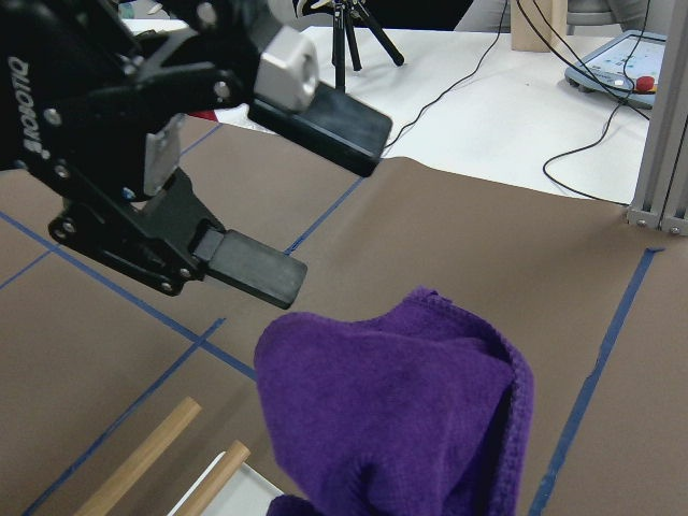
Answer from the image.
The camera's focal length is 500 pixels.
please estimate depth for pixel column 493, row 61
about 1163mm
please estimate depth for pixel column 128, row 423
about 544mm
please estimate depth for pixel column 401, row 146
about 997mm
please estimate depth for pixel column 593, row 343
about 482mm
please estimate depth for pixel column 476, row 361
about 168mm
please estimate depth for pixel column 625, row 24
about 1178mm
